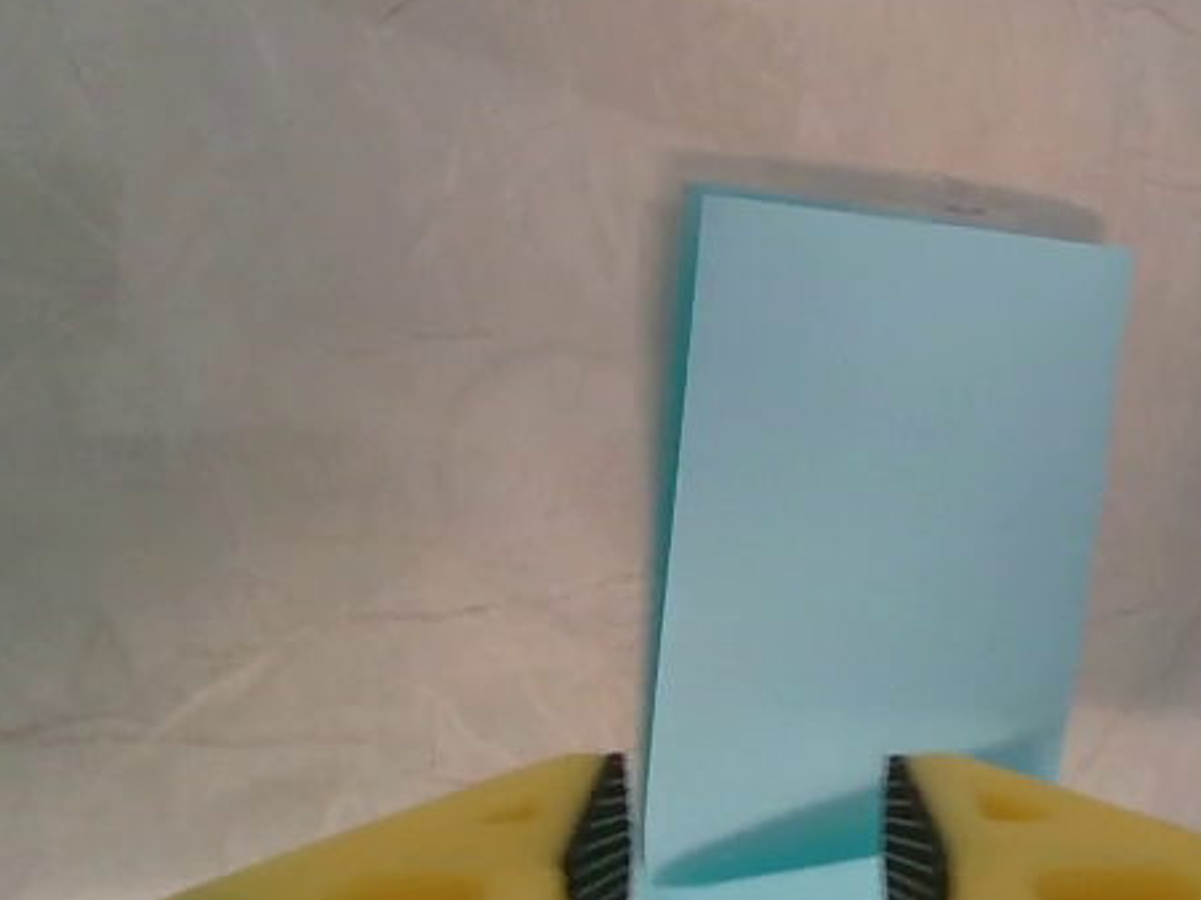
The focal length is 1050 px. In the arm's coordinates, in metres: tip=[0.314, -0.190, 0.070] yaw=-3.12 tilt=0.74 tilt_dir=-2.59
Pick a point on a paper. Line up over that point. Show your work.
Paper: at (888, 467)
Going straight down, the gripper lands at: (494, 651)
Gap right in the picture: about 0.069 m
Gap up in the picture: about 0.018 m
Picture right, in the arm's axes = (cos(yaw), sin(yaw)) = (cos(-3.12), sin(-3.12)) = (-1.000, -0.022)
Picture up, in the arm's axes = (-sin(yaw), cos(yaw)) = (0.022, -1.000)
Move = gap right * picture right + gap up * picture up = 0.069 * (-1.000, -0.022) + 0.018 * (0.022, -1.000) = (-0.069, -0.020) m
Target = tip + move = (0.314, -0.190) + (-0.069, -0.020) = (0.245, -0.210) m
Length of the move = sqrt((-0.069)^2 + (-0.020)^2) = 0.072 m
Lined up already (within 0.02 m)? 0.072 >= 0.02, so no
